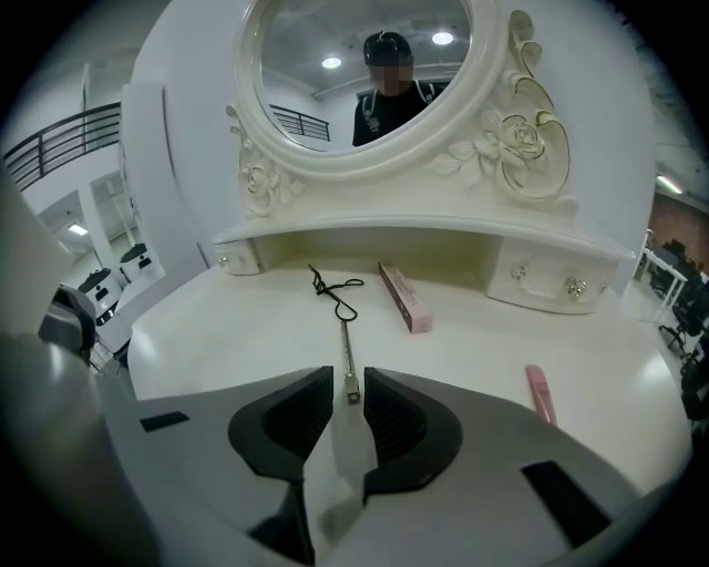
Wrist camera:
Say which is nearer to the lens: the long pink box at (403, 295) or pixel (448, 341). pixel (448, 341)
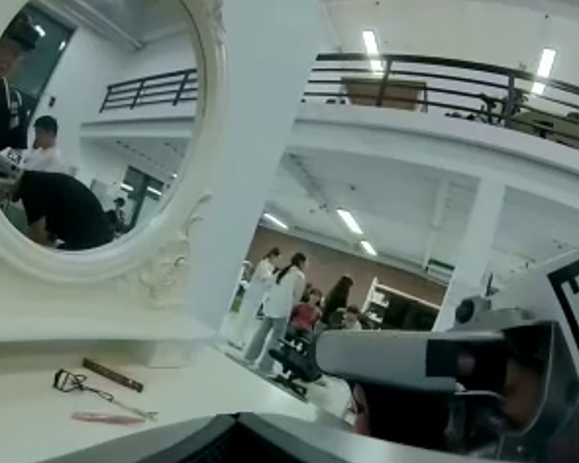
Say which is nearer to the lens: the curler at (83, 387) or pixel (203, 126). curler at (83, 387)
